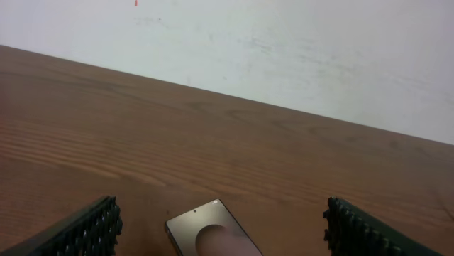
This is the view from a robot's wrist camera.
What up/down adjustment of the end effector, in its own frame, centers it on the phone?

Down 0.146 metres.

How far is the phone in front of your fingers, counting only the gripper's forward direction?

0.110 metres.

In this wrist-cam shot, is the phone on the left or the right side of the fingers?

Left.

